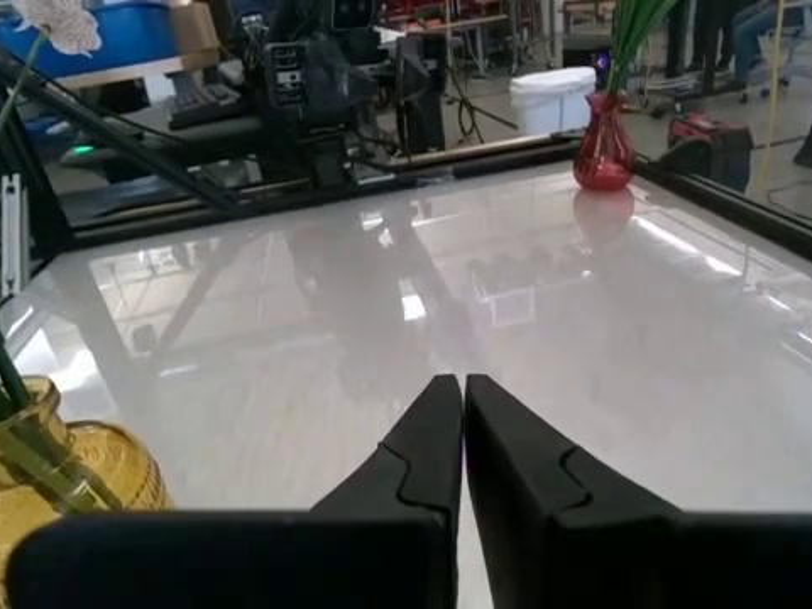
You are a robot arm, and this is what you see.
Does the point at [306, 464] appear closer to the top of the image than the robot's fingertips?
No.
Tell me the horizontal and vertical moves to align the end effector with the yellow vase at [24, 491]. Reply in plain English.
That's 12.7 cm to the left and 5.3 cm down.
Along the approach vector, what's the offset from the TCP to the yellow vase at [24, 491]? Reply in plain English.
3.6 cm ahead.
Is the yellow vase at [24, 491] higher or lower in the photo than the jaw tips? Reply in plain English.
The yellow vase at [24, 491] is lower in the photo.
